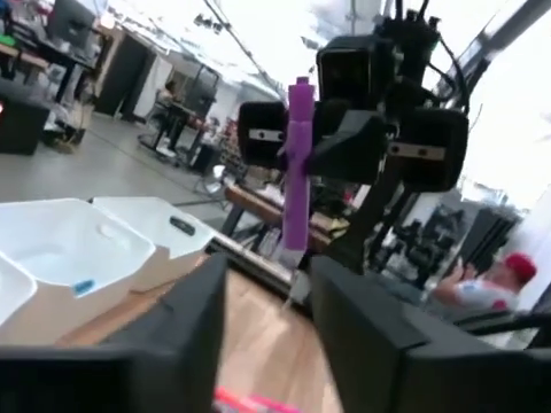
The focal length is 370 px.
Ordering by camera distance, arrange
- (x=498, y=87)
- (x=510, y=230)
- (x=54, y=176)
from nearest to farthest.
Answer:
(x=54, y=176) → (x=510, y=230) → (x=498, y=87)

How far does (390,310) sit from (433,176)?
0.829 ft

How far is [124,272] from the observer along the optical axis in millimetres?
472

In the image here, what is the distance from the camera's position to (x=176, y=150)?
197.59 inches

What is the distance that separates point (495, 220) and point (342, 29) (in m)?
2.818

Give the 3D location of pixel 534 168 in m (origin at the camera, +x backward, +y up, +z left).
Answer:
(-4.127, 0.400, -2.690)

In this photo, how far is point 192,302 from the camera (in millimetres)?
73

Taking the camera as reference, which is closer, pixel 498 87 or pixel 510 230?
pixel 510 230

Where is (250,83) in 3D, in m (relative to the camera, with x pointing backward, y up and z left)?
(-4.879, 1.615, 0.335)

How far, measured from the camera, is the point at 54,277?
1.415 ft

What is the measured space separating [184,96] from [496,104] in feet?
11.870

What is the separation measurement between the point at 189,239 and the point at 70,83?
4198mm

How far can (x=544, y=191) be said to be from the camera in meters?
4.011

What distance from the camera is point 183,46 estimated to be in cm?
478.7

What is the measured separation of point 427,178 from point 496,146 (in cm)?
447.0

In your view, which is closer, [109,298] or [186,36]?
[109,298]

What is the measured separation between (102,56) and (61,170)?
6.033 ft

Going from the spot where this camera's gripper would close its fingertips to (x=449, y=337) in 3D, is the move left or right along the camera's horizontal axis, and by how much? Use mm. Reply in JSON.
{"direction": "right", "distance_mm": 29}

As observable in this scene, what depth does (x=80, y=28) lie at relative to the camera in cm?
343.4

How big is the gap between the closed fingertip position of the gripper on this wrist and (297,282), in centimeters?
70.9

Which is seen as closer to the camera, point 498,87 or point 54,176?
point 54,176

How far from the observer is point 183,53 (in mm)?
4819

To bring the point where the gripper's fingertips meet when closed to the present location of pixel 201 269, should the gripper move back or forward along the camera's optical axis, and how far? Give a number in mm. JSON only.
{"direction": "back", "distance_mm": 18}

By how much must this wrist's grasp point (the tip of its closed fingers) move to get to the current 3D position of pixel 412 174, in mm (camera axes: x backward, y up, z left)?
(-201, 45, -110)

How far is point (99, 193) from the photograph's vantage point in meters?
3.150

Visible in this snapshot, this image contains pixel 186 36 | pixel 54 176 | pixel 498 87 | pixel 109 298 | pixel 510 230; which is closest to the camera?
pixel 109 298

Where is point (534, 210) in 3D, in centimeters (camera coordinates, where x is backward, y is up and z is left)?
(-382.7, -4.1, -249.7)
